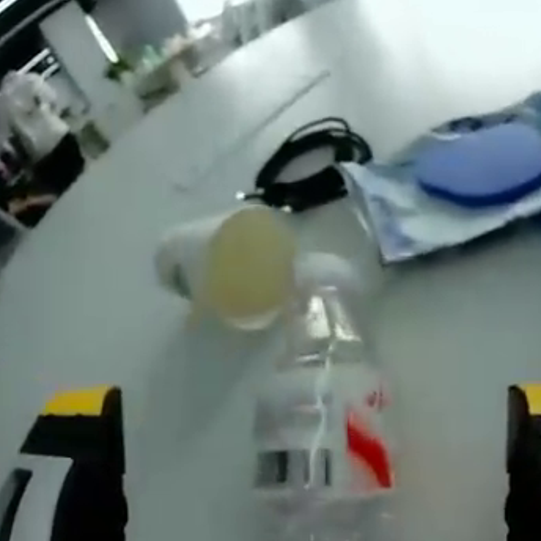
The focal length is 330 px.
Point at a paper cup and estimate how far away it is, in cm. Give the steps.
Location: (228, 261)
Edges: (205, 311), (256, 204)
Size in pixels = sqrt((256 - 205)**2 + (311 - 204)**2) = 119 px
Physical size ~ 6.3 cm
Depth = focal length * physical size / size in pixels = 330 * 6.3 / 119 = 17.5 cm
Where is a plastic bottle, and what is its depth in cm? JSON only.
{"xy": [323, 439], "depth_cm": 9.5}
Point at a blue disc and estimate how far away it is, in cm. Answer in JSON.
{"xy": [494, 164], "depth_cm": 19.8}
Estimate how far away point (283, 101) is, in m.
0.434
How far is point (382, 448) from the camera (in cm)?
9.5
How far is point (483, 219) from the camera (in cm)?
17.6
